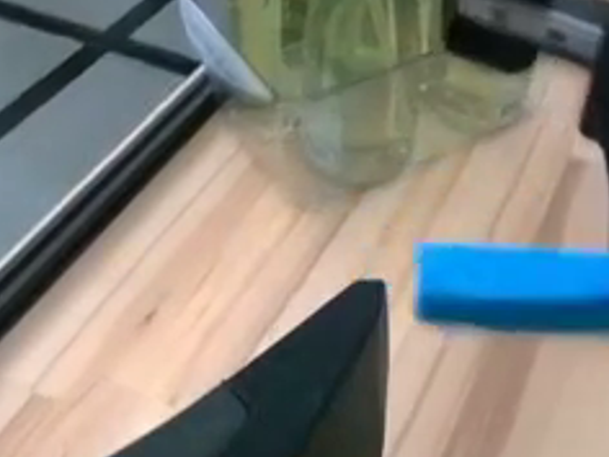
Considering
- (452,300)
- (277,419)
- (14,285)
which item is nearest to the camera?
(277,419)

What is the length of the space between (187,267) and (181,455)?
0.458 meters

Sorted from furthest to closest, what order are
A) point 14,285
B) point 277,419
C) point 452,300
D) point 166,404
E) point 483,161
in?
point 483,161 → point 14,285 → point 166,404 → point 452,300 → point 277,419

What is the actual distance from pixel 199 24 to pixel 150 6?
182.7 cm

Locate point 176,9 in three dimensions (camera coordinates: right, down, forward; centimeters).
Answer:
(-32.5, -57.5, 223.3)

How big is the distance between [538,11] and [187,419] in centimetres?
22.1

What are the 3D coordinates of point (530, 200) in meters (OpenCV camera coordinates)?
(0.150, -0.019, 0.538)

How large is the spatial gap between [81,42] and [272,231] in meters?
1.758

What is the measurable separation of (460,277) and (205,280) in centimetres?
35.2

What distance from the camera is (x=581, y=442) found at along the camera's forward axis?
1.375 feet

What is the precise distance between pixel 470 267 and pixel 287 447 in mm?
114

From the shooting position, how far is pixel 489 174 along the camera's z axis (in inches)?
21.98

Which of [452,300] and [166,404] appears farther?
[166,404]

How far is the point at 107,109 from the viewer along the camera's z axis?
1955 mm

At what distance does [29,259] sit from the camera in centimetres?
51.3

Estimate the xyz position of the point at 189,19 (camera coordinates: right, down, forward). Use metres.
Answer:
(-0.068, -0.129, 0.523)

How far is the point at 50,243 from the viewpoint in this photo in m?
0.521

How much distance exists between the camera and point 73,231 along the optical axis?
53.0 cm

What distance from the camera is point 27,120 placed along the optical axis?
1948mm

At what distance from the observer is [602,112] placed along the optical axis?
0.250 m

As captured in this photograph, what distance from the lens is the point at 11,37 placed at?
2.180m

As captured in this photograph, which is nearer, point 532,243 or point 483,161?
point 532,243
